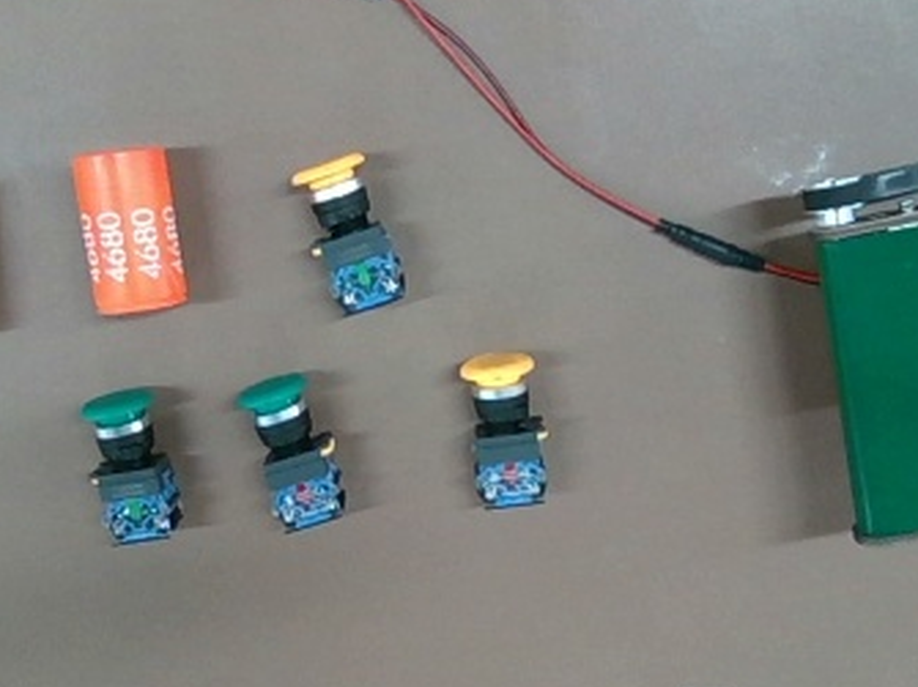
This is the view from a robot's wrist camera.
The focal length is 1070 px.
width of the orange cylinder at (121, 187) in scene ... 0.046 meters
dist the orange cylinder at (121, 187) to the yellow-capped button at (335, 171) ... 0.106 meters
depth at the green-capped button at (275, 392) ... 0.554 meters
length estimate for the orange cylinder at (121, 187) ... 0.080 meters
